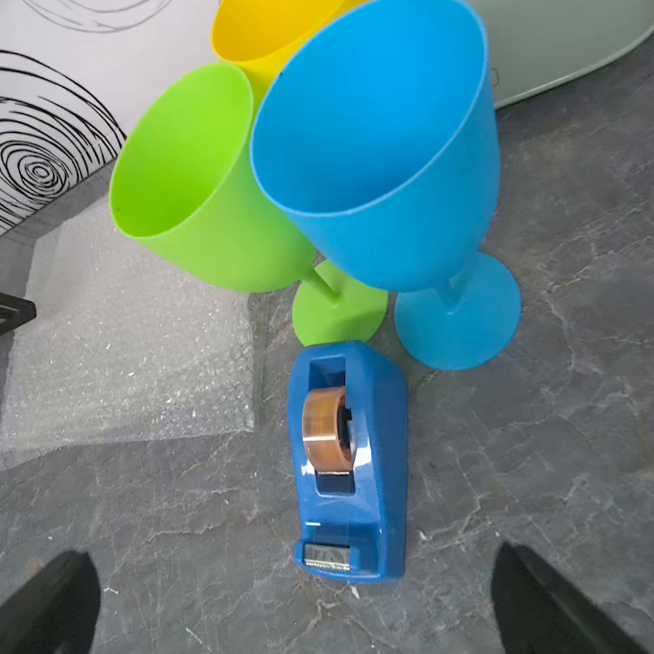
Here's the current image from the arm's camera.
Question: For the gripper to distance itself from the blue goblet, does it need to move left or right?
Answer: left

Question: Judging by the picture, is the gripper right of the blue tape dispenser or left of it?
Answer: left

Question: in the picture, is the blue goblet down or up relative to the blue tape dispenser?
Answer: up

